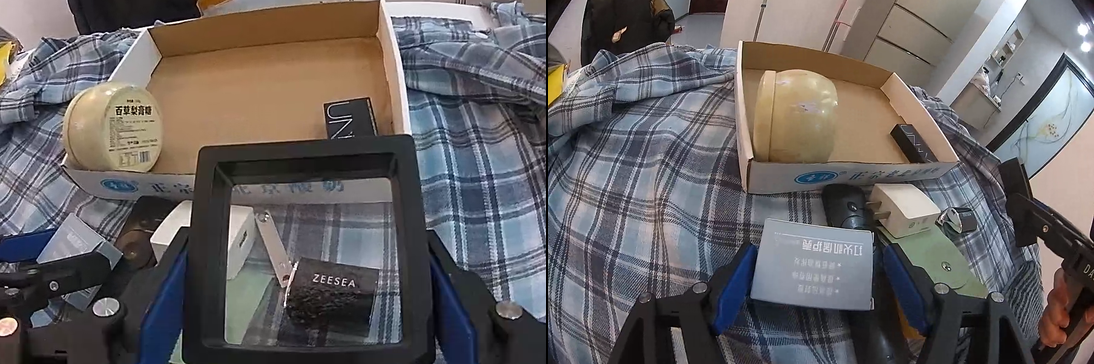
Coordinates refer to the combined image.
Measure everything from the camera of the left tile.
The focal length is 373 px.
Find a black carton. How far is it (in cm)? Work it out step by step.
Position in the image: (351, 118)
Endpoints: (324, 122), (373, 115)
Size in pixels = √((373 - 324)² + (122 - 115)²) = 49 px
Actual size ≈ 3.4 cm
Distance = focal length · actual size / size in pixels = 373 · 3.4 / 49 = 25.9 cm
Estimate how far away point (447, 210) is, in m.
0.207
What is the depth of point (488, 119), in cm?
25.6
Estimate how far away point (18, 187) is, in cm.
28.4
